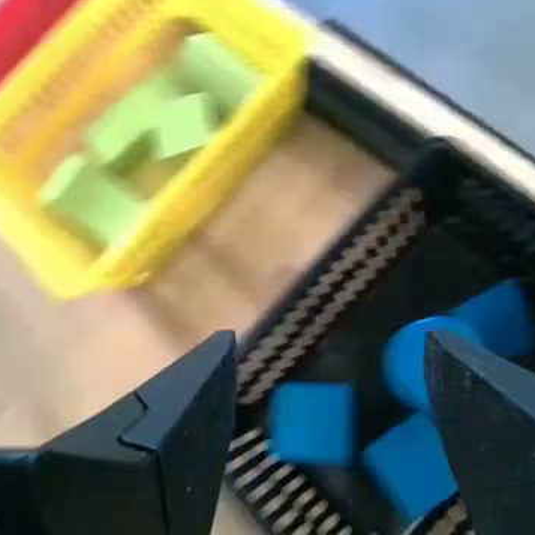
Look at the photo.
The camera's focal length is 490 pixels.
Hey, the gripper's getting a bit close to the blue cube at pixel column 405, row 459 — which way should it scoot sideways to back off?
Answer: Left
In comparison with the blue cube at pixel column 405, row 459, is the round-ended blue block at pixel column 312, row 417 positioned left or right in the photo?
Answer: Left
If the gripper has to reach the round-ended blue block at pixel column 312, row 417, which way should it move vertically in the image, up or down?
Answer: Down
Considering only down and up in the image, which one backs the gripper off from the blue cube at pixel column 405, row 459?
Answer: Up
